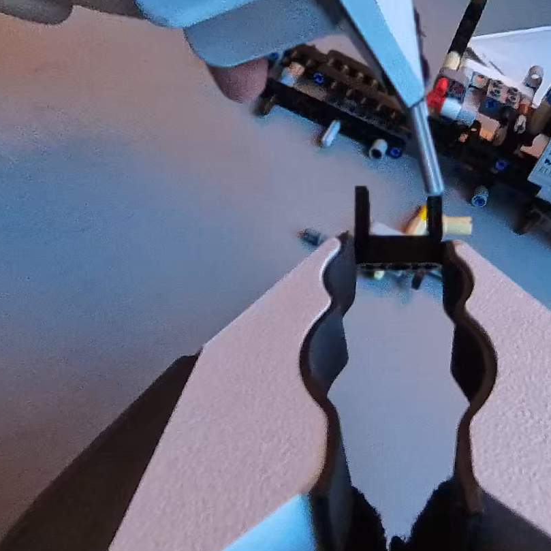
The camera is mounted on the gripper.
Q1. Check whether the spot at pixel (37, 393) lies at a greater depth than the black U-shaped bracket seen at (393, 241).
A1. Yep.

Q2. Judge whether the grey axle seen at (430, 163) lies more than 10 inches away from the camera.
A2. Nope.

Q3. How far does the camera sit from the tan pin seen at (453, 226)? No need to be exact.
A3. ~6 inches.

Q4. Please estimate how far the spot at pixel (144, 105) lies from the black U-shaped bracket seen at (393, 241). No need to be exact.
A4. ~6 inches.

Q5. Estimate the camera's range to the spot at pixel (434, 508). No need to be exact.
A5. ~7 inches.

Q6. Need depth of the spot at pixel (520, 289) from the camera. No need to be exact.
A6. ~4 inches.

